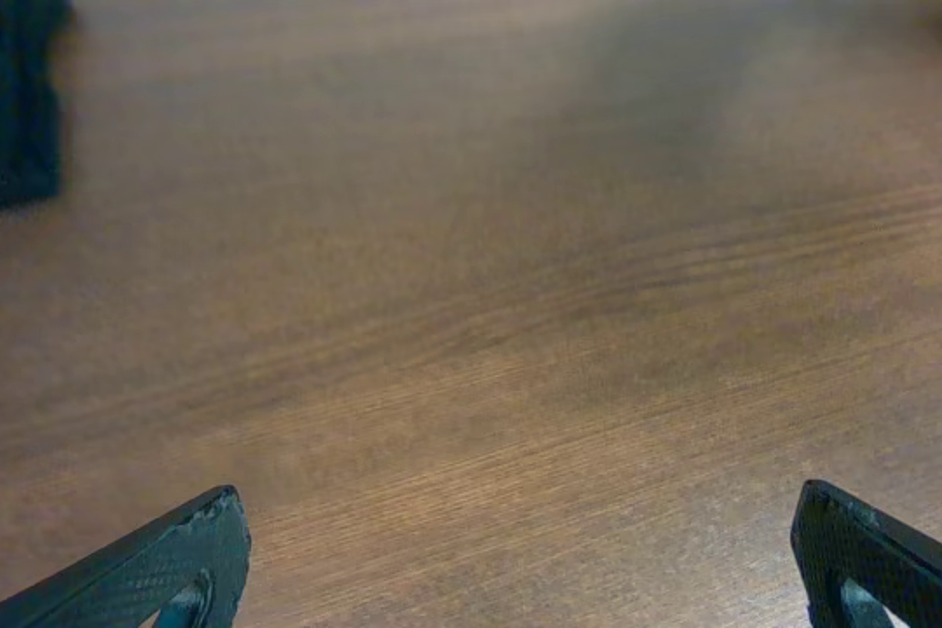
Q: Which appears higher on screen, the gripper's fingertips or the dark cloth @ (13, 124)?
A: The dark cloth @ (13, 124)
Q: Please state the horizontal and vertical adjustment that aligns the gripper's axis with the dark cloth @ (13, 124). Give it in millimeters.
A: Left by 313 millimeters; up by 26 millimeters
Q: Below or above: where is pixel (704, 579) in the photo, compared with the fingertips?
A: Below
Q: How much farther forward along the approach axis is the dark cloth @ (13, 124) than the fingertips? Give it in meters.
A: About 0.287 meters
